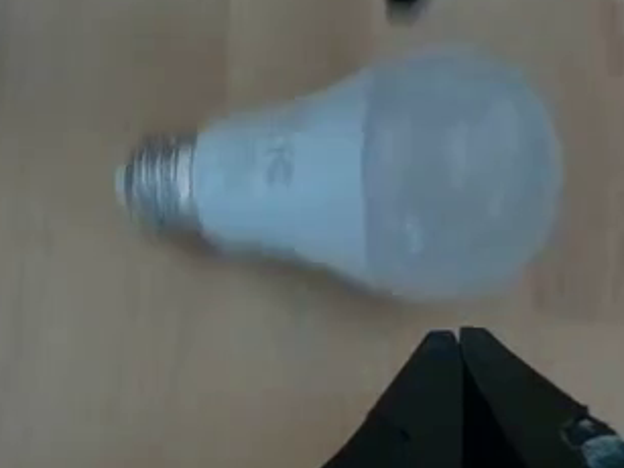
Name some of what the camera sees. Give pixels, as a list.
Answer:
- lightbulb (375, 178)

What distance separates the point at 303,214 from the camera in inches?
6.11

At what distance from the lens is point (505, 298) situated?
17.7cm

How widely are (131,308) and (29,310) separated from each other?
2.4 cm

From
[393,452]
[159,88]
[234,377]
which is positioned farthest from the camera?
[159,88]

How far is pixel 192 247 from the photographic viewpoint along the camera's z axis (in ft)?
0.589

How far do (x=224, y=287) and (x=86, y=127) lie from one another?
5.9 cm

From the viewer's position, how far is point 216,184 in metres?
0.163

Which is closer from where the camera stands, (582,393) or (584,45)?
(582,393)

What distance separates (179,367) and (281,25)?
10.4cm

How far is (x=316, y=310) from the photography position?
0.175 m

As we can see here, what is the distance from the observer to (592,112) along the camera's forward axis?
195 millimetres

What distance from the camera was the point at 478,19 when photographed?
20.4 cm

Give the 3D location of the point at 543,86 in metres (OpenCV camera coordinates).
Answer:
(0.072, -0.046, 0.198)

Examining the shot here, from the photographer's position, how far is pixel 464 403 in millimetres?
79

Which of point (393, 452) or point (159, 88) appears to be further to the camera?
point (159, 88)

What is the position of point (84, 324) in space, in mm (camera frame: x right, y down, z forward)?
(-56, 23, 173)

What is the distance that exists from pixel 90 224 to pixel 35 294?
0.022 metres
